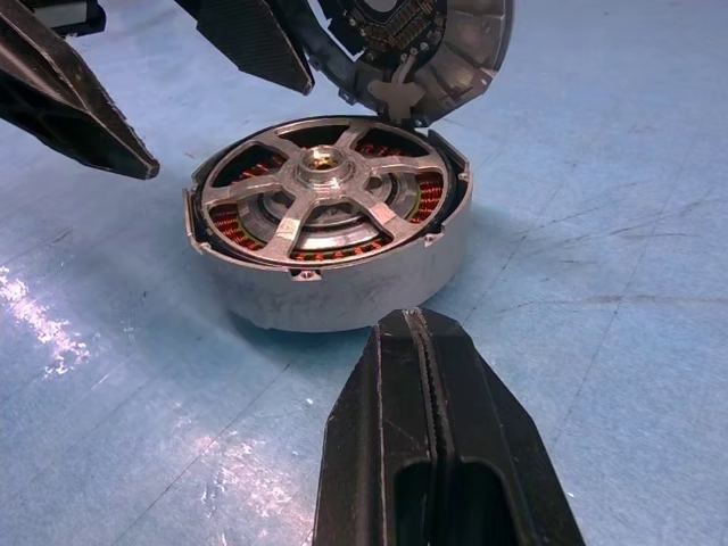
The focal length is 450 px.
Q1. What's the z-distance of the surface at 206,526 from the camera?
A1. 10.7 centimeters

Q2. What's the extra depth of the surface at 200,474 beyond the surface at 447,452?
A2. 5.5 centimeters

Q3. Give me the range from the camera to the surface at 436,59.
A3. 14.4 centimeters

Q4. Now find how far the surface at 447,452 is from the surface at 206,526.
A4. 7.6 centimeters

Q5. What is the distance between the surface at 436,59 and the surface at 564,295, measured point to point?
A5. 8.8 centimeters

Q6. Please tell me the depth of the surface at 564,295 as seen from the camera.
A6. 14.7 centimeters

